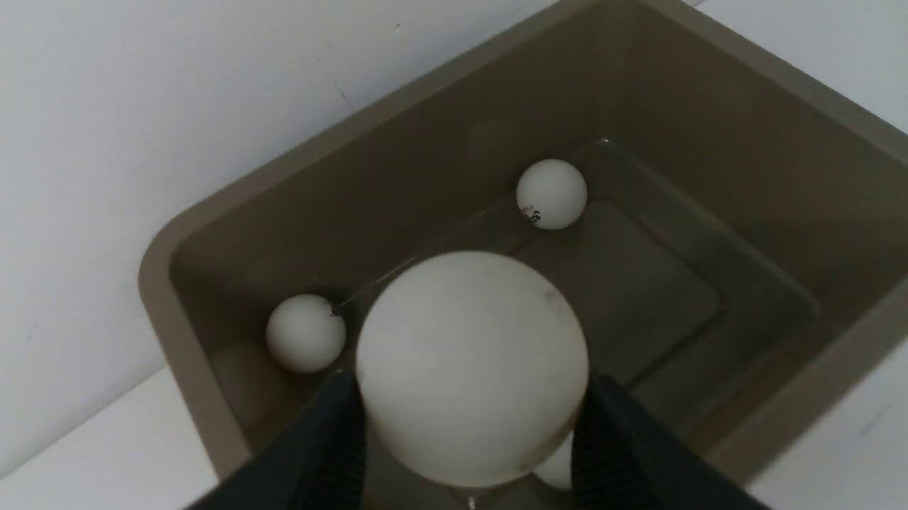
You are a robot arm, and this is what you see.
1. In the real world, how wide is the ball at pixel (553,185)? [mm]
39 millimetres
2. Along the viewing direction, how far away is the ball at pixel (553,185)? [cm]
35.0 centimetres
